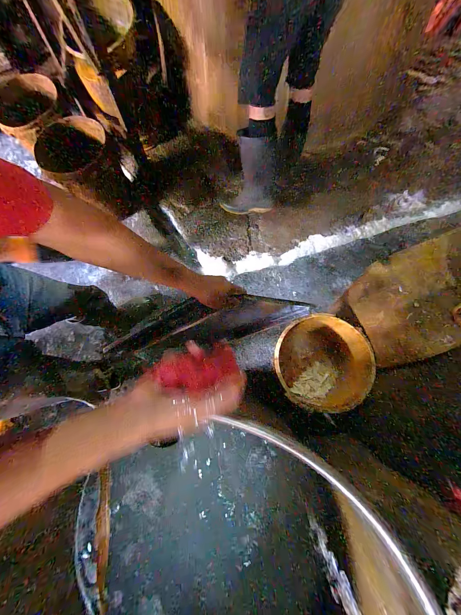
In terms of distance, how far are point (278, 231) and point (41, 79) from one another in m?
1.220

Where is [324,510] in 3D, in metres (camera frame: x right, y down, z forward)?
(0.238, 0.514, 0.647)

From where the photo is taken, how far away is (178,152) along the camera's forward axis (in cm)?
127.1

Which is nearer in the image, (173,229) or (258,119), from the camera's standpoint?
(258,119)

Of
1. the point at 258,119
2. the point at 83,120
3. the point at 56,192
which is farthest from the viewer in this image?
the point at 56,192

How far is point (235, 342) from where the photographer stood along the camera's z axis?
47.98 inches

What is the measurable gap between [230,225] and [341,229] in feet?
1.897

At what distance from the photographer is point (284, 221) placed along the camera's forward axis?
1.322m

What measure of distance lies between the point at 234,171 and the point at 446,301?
3.405 feet

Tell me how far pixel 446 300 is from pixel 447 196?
1086mm

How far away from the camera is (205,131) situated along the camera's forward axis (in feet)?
3.897

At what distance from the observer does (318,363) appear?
106.9cm

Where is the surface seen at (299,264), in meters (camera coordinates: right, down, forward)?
(0.347, -0.215, 1.290)

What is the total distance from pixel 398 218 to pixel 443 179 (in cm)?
31.1

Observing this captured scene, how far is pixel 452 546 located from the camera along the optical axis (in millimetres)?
367

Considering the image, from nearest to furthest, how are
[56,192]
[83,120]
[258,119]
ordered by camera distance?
[258,119] → [83,120] → [56,192]

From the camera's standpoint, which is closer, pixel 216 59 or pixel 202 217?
pixel 216 59

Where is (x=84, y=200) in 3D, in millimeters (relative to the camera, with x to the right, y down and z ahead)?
(-739, -540, 1287)

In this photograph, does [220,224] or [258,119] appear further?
[220,224]

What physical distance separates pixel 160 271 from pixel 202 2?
98.6 cm

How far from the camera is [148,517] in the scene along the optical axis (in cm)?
71.9

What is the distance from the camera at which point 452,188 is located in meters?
1.354

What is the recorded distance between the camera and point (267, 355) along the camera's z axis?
116.2 cm
